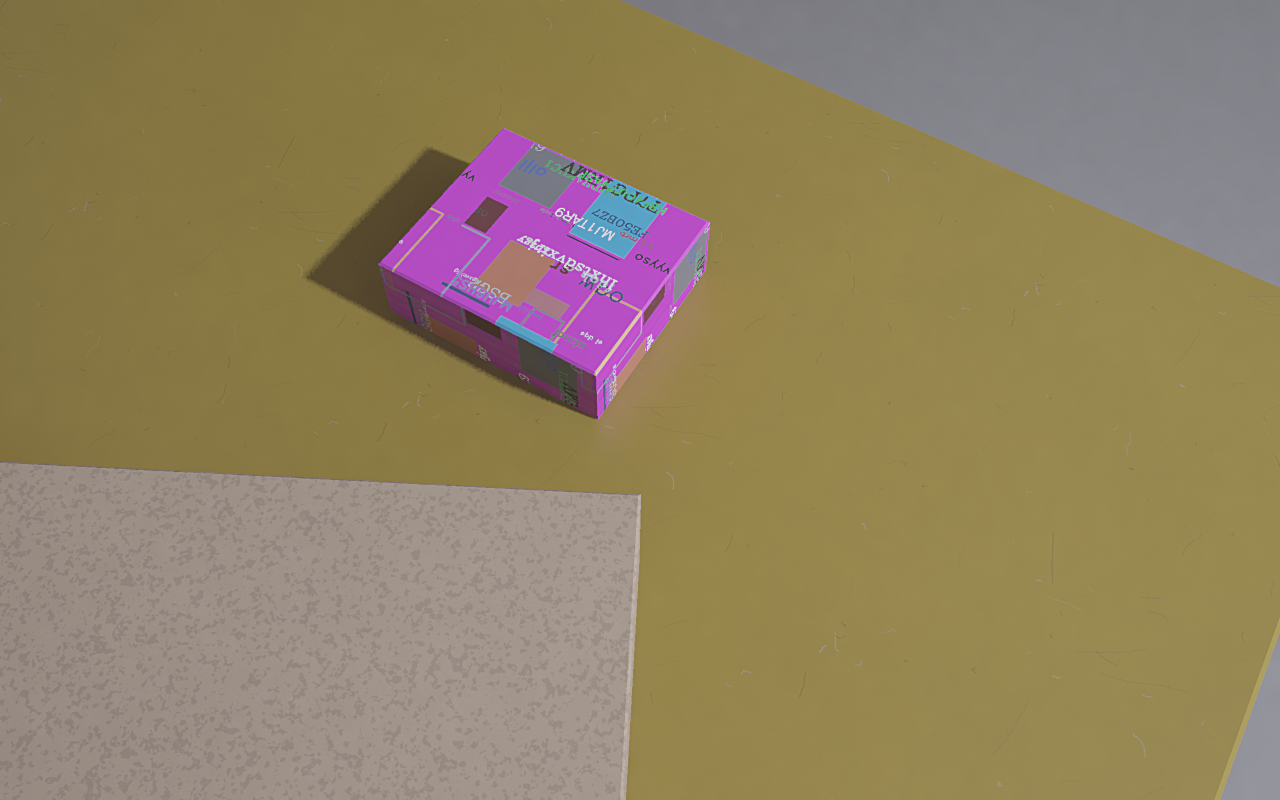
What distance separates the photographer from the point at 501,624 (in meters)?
0.301

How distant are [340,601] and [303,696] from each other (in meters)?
0.026

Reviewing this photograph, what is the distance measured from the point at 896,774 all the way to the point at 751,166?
234 millimetres

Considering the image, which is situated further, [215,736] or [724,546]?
[724,546]

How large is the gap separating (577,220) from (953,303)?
0.138 m

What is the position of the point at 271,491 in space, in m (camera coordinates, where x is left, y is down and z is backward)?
(0.103, 0.026, -0.321)

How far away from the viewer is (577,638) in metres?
0.299

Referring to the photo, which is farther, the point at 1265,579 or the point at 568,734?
the point at 1265,579

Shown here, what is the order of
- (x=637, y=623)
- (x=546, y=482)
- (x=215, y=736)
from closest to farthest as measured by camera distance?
1. (x=215, y=736)
2. (x=637, y=623)
3. (x=546, y=482)

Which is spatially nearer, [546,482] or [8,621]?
[8,621]

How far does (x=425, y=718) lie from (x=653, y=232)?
0.183 metres

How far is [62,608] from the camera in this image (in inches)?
11.89

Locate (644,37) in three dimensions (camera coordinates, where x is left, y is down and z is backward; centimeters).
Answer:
(-0.2, -15.3, -48.6)

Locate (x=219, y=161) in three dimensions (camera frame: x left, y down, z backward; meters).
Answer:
(0.163, -0.093, -0.447)

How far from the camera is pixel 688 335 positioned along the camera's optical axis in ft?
1.331

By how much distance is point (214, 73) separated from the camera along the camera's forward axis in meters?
0.472

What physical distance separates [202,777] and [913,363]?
257 millimetres

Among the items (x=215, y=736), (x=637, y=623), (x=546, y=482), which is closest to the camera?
(x=215, y=736)

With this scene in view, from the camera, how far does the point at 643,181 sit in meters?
0.444

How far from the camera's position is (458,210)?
398 millimetres

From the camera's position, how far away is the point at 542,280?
0.382 metres

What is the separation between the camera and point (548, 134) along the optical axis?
0.456m

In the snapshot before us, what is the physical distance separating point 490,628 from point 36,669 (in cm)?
11.5
